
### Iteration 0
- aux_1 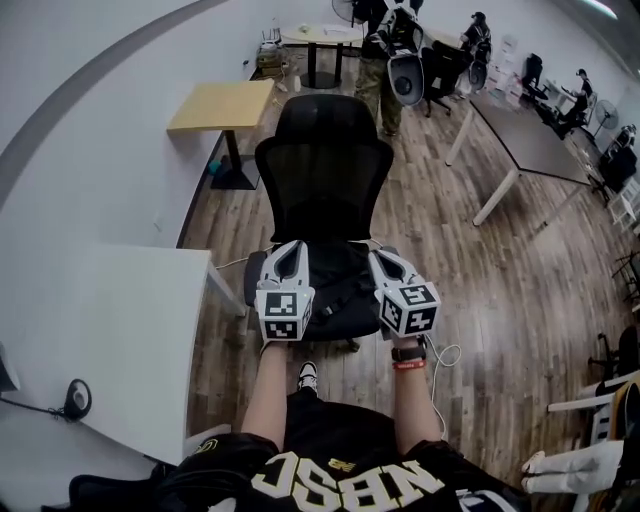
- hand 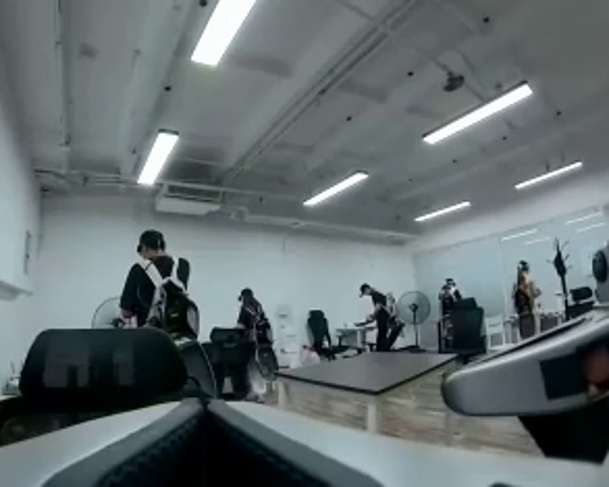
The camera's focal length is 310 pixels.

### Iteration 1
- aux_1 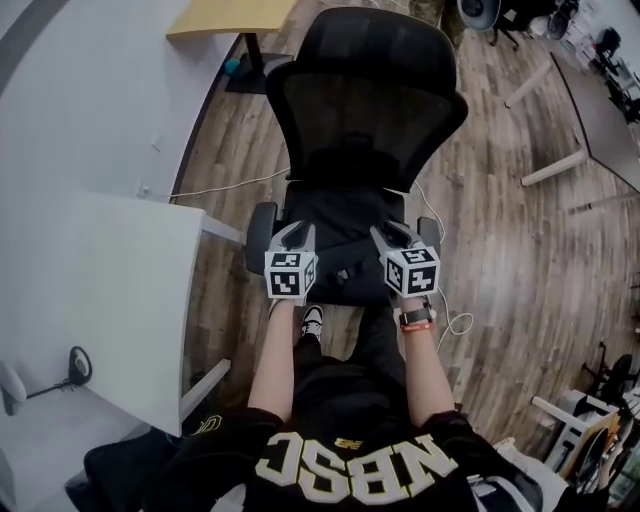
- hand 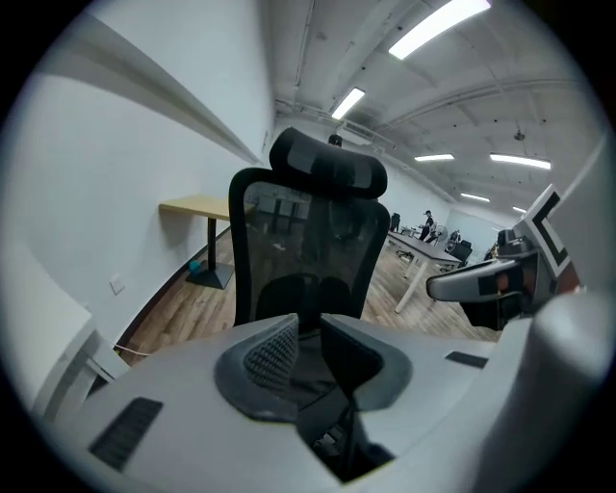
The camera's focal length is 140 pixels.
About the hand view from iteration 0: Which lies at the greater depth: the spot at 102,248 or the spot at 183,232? The spot at 183,232 lies farther out.
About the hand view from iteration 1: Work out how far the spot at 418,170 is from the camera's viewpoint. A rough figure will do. Somewhere near 3.8 m.
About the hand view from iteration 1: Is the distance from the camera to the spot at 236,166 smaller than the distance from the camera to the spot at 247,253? No.
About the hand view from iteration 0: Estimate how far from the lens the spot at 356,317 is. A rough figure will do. Around 6.4 m.
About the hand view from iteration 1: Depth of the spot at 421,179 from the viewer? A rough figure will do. I'd estimate 4.3 m.
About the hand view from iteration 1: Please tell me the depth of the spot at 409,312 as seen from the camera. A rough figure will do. Depth: 1.5 m.
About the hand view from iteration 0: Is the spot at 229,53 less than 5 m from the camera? Yes.
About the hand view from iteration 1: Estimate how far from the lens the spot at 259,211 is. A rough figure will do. Close to 0.4 m.
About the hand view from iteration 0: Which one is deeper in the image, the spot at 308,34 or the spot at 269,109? The farther one is the spot at 269,109.
